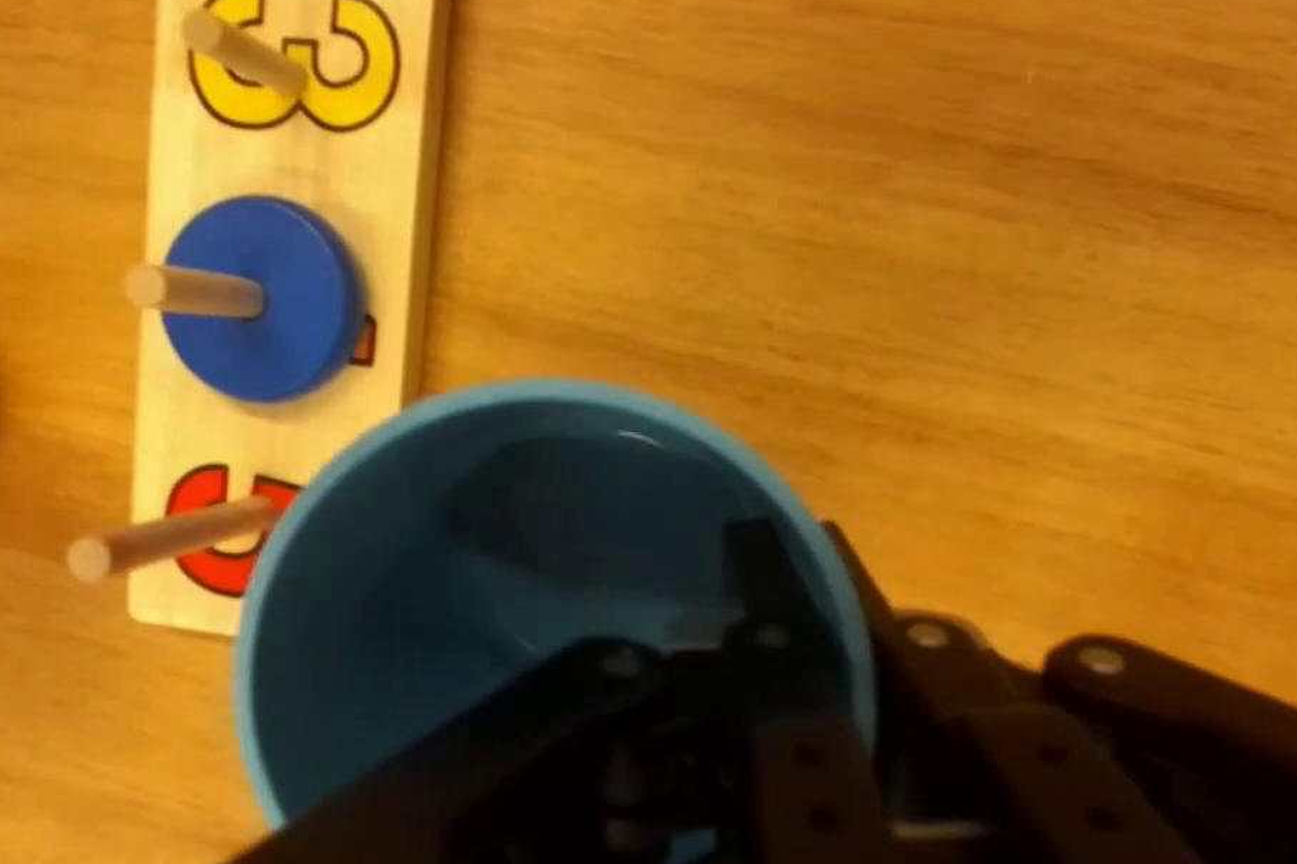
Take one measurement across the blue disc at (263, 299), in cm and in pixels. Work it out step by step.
Real size ≈ 3.8 cm
Endpoints: (257, 401), (271, 197)
Size in the image = √((271 - 257)² + (401 - 197)²) = 204 px
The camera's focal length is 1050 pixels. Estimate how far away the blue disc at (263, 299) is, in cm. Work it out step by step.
Depth = focal length · real size / size in the image = 1050 · 3.8 / 204 = 19.6 cm
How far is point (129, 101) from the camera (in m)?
0.218
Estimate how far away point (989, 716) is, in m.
0.103
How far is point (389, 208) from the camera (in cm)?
20.2
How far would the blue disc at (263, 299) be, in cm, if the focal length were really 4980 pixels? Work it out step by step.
Depth = focal length · real size / size in the image = 4980 · 3.8 / 204 = 92.8 cm
